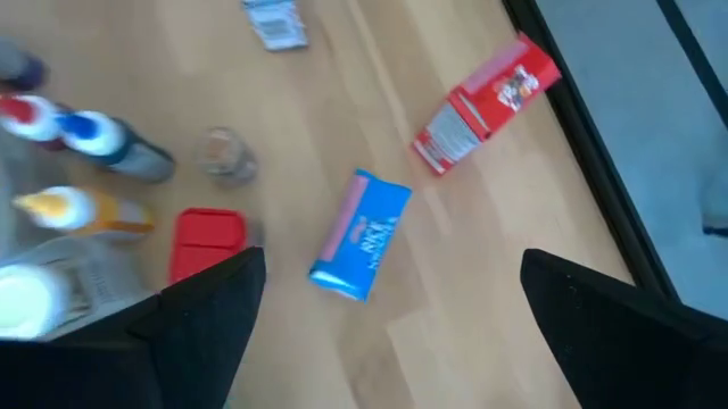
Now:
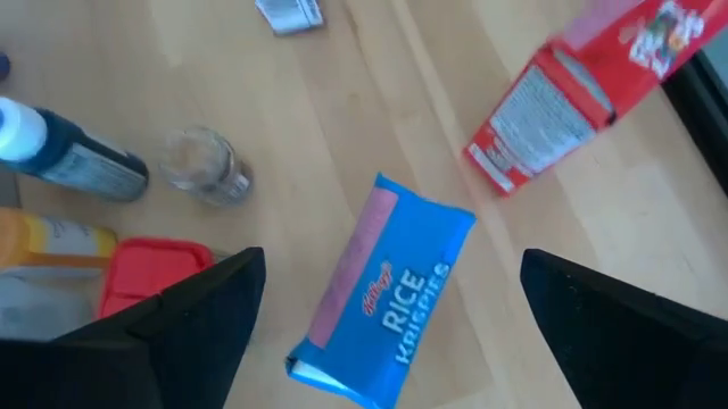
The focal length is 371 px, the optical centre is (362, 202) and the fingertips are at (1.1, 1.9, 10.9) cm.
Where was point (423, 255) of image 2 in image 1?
[382, 212]
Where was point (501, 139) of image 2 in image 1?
[433, 140]
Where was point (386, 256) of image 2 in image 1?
[362, 212]
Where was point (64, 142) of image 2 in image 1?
[131, 142]
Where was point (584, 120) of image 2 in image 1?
[474, 135]
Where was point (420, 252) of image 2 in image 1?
[381, 211]
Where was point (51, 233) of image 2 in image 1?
[119, 207]
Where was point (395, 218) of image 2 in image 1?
[367, 192]
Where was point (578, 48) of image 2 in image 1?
[471, 93]
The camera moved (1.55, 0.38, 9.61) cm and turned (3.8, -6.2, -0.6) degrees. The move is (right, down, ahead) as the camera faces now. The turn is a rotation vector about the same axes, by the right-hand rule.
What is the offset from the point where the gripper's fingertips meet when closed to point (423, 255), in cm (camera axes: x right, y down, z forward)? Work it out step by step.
Same point in image 1: (382, 212)
Lens distortion: small
Without the rotation = (382, 212) rotated by (-3.8, 6.2, 0.6) degrees = (423, 237)
Disparity in y = 237 − 255 = -18 px
Pixels from centre = 237 − 202 = 35 px
Depth = (focal length × move down − pixels from centre × move ahead) ÷ disparity = (371 × 0.38 − 35 × 9.61) ÷ (-18) = (140.98 − 336.35) ÷ (-18) = -195.37 ÷ (-18) = 10.9 cm
Right of the camera = (x − centre x) × depth ÷ focal length = (423 − 362) × 10.9 ÷ 371 = 1.8 cm
Down from the camera = (y − centre y) × depth ÷ focal length = (255 − 202) × 10.9 ÷ 371 = 1.6 cm
From the fingertips = (right, down, depth) − fingertips = (1.8, 1.6, 10.9) − (1.1, 1.9, 10.9) = (0.7, -0.3, 0.0) cm
Would the fingertips close on that exact spot? yes
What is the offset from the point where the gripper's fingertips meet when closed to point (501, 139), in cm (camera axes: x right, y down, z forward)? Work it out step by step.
Same point in image 1: (433, 140)
Lens distortion: small
Without the rotation = (433, 140) rotated by (-3.8, 6.2, 0.6) degrees = (475, 165)
Disparity in x = 475 − 501 = -26 px
Pixels from centre = 475 − 362 = 113 px
Depth = (focal length × move right − pixels from centre × move ahead) ÷ disparity = (371 × 1.55 − 113 × 9.61) ÷ (-26) = (575.05 − 1085.93) ÷ (-26) = -510.88 ÷ (-26) = 19.6 cm
Right of the camera = (x − centre x) × depth ÷ focal length = (501 − 362) × 19.6 ÷ 371 = 7.3 cm
Down from the camera = (y − centre y) × depth ÷ focal length = (139 − 202) × 19.6 ÷ 371 = -3.3 cm
From the fingertips = (right, down, depth) − fingertips = (7.3, -3.3, 19.6) − (1.1, 1.9, 10.9) = (6.2, -5.2, 8.7) cm
Would the fingertips close on that exact spot? no
